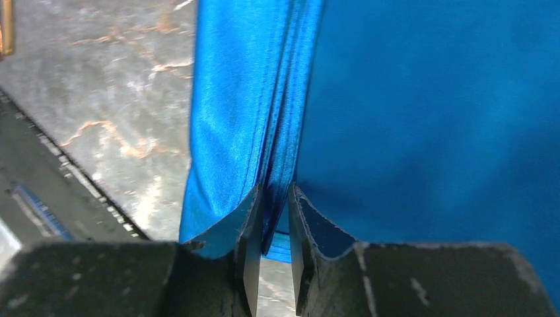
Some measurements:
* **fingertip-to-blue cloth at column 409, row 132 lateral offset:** right 6.0 cm
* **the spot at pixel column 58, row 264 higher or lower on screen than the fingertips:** lower
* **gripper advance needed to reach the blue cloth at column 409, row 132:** 0.9 cm
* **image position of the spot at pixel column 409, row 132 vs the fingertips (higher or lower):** higher
